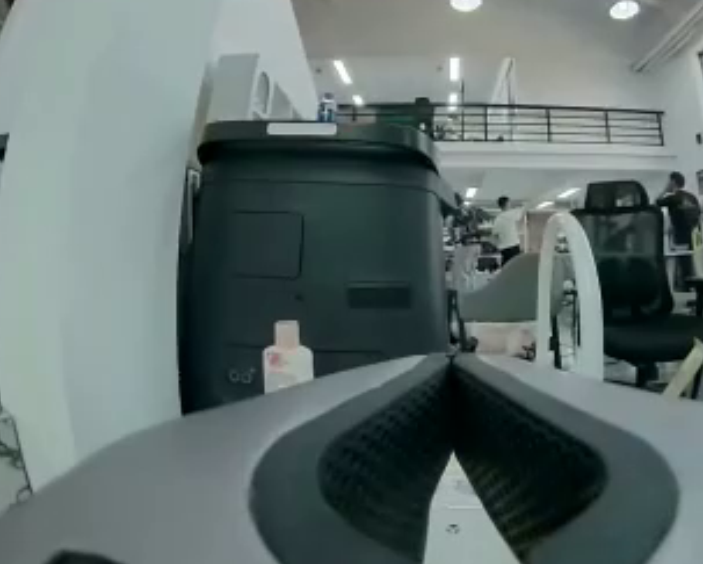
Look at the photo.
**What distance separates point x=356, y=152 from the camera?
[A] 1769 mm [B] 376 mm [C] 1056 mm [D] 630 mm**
D

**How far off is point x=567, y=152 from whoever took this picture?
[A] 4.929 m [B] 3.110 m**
A

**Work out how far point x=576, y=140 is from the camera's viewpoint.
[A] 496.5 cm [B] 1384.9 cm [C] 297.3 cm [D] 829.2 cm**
A

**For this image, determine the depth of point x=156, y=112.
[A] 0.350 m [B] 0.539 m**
B

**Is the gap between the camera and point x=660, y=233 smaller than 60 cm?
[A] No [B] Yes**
A

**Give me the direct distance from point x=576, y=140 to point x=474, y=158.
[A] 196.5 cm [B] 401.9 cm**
A

